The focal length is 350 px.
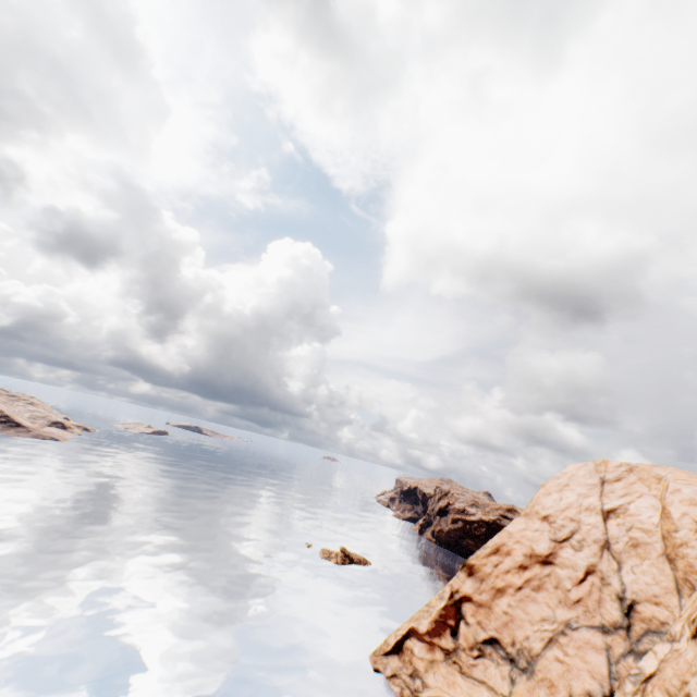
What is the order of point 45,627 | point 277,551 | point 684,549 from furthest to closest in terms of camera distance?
point 277,551, point 45,627, point 684,549

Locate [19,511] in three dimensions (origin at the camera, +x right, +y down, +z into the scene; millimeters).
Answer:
(-51520, 25462, 54500)

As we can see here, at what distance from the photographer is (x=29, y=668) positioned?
89.5ft

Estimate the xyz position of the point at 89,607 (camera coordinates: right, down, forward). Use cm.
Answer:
(-2681, 2681, 3612)

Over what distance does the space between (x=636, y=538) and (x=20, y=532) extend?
244 feet

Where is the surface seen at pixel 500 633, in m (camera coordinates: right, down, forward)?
(16.54, 31.00, 37.94)

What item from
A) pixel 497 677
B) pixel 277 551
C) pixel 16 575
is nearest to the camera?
pixel 497 677

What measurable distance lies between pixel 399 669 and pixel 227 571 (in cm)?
2768

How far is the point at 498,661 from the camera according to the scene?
36.1m

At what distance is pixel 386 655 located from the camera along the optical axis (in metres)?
37.9

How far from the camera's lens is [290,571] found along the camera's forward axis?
56938mm

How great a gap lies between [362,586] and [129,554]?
35.9 metres

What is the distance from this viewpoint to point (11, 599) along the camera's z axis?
34375 millimetres

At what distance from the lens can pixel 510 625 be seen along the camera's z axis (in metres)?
37.5

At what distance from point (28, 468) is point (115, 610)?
61186 mm

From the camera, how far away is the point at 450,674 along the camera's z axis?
35.8 meters

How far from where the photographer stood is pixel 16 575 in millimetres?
38406

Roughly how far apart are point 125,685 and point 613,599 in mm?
42047

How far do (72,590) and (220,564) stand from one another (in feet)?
64.3

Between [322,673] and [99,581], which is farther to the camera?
[99,581]

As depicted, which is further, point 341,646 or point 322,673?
point 341,646

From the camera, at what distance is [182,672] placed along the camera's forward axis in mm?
30547

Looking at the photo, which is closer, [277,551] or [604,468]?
[604,468]
